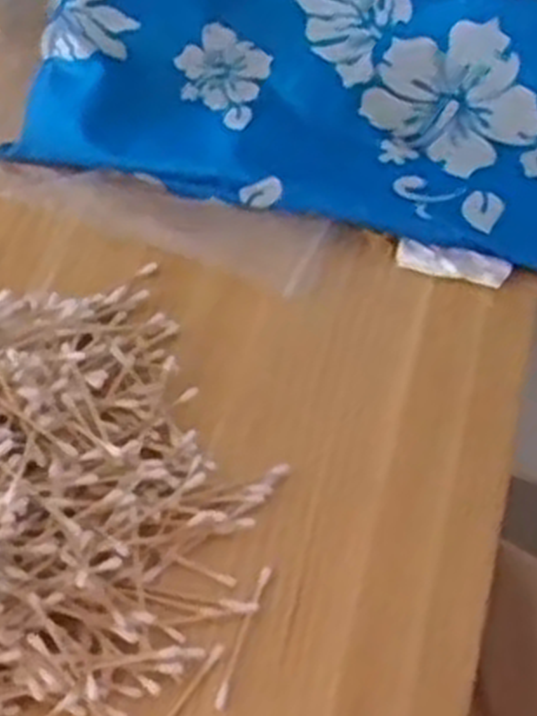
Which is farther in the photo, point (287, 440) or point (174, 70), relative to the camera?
point (174, 70)

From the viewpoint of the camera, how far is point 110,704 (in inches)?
18.77

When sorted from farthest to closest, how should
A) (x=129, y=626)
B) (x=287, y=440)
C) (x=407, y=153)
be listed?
(x=407, y=153)
(x=287, y=440)
(x=129, y=626)

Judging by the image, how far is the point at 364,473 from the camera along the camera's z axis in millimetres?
534

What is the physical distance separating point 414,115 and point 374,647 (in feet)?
0.936

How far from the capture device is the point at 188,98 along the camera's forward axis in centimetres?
61.5

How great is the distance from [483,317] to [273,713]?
0.730 ft

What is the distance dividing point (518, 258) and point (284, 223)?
12.5 cm

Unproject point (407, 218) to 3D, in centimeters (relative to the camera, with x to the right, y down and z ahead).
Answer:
(7.3, -7.4, 57.9)

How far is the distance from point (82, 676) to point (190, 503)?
93 mm

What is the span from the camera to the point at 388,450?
540 mm

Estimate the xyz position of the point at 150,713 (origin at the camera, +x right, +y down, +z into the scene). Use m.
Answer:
(-0.051, 0.151, 0.471)

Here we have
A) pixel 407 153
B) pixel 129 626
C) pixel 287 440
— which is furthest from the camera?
pixel 407 153

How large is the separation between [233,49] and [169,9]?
0.143 ft

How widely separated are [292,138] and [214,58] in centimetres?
6.9

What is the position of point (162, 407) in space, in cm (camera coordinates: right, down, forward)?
(-5.3, 2.4, 54.0)

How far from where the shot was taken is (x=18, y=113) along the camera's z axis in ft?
2.093

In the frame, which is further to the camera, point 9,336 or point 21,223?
point 21,223

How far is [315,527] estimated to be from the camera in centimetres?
51.7

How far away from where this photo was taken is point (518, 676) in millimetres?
542

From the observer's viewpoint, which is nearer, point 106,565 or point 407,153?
point 106,565

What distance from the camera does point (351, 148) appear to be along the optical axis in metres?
0.592

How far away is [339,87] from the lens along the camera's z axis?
1.994 feet
